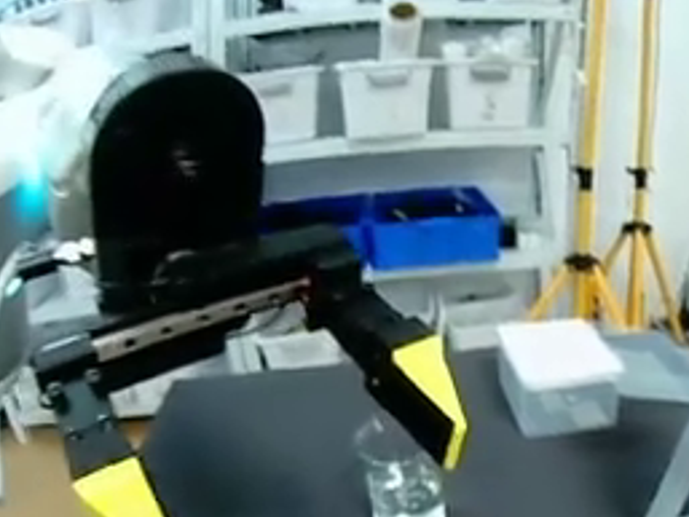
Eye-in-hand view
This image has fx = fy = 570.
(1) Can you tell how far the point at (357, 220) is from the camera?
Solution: Around 221.0 centimetres.
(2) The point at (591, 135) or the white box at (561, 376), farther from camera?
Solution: The point at (591, 135), it's more distant.
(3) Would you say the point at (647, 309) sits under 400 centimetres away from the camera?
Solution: Yes
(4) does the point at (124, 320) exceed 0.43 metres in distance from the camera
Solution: No
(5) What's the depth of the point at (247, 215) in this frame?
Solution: Maybe 22.1 centimetres.
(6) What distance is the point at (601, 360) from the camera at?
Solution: Estimated at 50.2 centimetres.
